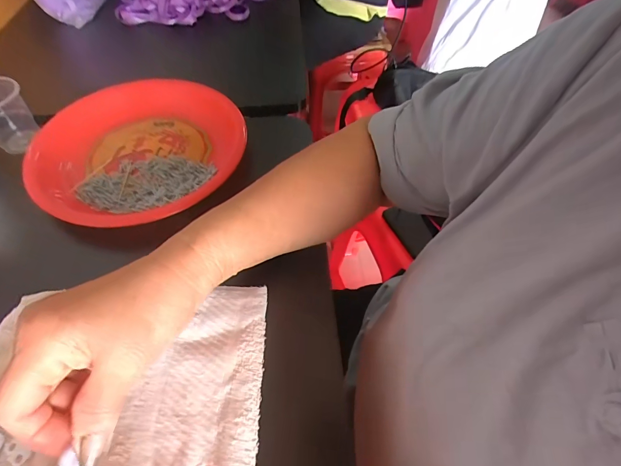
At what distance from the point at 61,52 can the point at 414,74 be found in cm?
72.7

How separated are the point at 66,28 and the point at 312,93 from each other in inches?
29.08

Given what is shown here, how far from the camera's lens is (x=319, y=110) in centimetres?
128.3

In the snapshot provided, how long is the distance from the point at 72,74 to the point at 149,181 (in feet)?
1.536

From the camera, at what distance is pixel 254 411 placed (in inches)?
9.75

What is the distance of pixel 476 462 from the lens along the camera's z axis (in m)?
0.190

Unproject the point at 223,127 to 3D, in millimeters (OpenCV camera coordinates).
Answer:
(-103, -125, 419)

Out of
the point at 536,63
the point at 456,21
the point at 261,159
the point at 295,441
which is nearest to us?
the point at 536,63

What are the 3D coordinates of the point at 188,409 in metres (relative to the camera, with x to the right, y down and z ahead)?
(-0.086, 0.125, 0.250)

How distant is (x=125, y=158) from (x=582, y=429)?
44.8cm

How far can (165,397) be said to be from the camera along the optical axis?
0.255m

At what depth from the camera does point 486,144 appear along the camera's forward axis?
0.765ft

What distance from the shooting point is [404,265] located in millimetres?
700

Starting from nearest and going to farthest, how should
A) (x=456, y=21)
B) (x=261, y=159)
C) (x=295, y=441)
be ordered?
(x=295, y=441) < (x=261, y=159) < (x=456, y=21)

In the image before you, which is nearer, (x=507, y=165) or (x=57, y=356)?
(x=57, y=356)

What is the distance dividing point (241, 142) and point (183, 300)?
0.747 feet

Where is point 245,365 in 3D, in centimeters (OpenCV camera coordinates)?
(-4.9, 9.9, 26.6)

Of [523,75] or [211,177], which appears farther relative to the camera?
[211,177]

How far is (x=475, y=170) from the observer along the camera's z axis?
24.4 cm

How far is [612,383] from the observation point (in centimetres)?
15.7

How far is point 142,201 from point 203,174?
67mm

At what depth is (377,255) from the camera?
0.741 metres

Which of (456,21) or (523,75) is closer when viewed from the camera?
(523,75)
